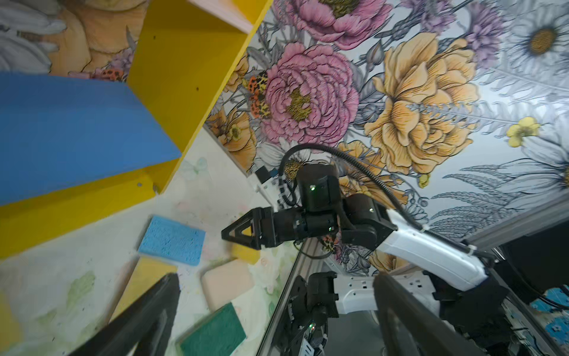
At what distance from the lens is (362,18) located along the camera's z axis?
56.0 cm

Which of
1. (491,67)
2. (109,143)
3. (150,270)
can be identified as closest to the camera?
(109,143)

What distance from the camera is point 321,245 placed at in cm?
80.9

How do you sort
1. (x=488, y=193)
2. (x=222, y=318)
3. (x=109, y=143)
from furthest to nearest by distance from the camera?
(x=488, y=193)
(x=222, y=318)
(x=109, y=143)

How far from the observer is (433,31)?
0.512 metres

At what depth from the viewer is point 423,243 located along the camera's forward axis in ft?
1.062

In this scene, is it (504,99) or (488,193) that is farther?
(488,193)

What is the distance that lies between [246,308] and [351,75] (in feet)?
2.161

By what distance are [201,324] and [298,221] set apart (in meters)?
0.270

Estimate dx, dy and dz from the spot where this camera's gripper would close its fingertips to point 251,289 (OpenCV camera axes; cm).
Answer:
(-6.5, 22.3, 40.5)

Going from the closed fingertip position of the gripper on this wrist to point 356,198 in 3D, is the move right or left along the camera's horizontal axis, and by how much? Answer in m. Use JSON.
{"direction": "right", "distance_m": 0.145}

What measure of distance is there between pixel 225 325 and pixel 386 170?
1.957 ft

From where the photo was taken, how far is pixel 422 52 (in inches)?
20.94

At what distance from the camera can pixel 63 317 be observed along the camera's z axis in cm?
28.5

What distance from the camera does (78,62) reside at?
0.475 metres

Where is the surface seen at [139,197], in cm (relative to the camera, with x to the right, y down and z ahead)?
(-30.6, 5.4, 44.6)

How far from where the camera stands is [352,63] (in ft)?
1.965

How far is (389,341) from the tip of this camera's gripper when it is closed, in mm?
52

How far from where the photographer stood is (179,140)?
416mm

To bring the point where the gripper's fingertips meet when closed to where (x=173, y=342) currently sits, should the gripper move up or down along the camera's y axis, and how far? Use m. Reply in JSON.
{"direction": "down", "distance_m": 0.226}

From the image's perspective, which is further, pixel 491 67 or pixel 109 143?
pixel 491 67

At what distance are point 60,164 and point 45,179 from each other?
0.027m

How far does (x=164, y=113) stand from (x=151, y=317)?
42.1 centimetres

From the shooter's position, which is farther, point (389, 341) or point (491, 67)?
point (491, 67)

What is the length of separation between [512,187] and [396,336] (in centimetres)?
74.6

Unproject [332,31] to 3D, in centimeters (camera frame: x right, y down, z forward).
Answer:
(16.6, -39.0, 59.5)

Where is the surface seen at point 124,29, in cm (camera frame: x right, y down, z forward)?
(-38.0, -33.1, 49.7)
